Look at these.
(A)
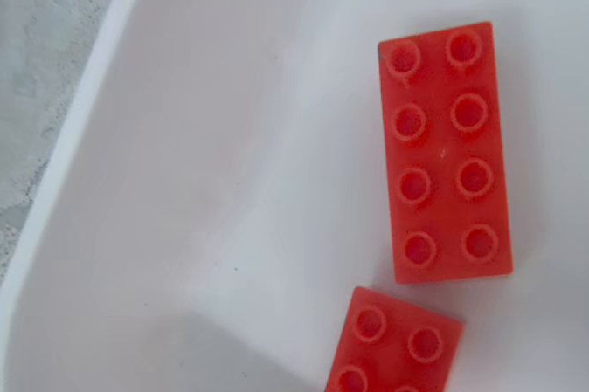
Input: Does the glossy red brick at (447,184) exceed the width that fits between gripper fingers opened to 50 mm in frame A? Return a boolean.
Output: false
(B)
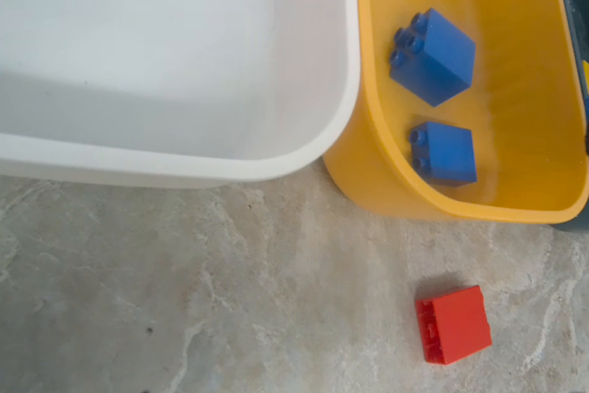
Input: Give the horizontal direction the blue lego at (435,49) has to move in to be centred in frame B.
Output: left
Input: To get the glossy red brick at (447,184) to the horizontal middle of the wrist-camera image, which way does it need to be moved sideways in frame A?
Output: left
